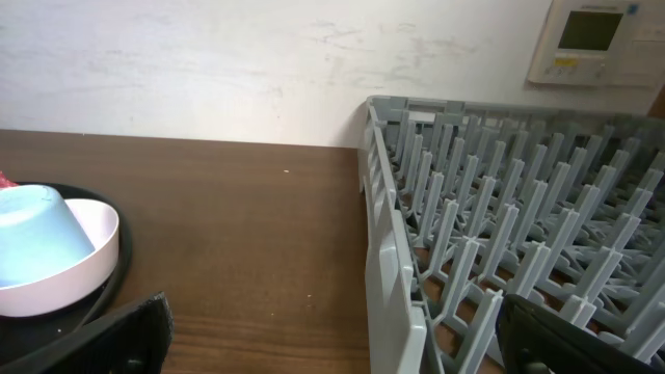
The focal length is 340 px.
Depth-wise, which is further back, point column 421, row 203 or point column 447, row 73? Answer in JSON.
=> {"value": "point column 447, row 73"}
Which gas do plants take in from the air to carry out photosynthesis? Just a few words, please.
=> Carbon dioxide
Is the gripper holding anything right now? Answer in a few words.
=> No, nothing
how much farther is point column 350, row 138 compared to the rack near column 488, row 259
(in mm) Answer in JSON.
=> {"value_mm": 290}
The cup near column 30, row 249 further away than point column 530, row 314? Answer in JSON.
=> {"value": true}
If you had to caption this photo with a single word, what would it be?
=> Tabletop
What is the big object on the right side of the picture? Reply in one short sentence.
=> It is a grey plastic dish rack with rows of upright prongs.
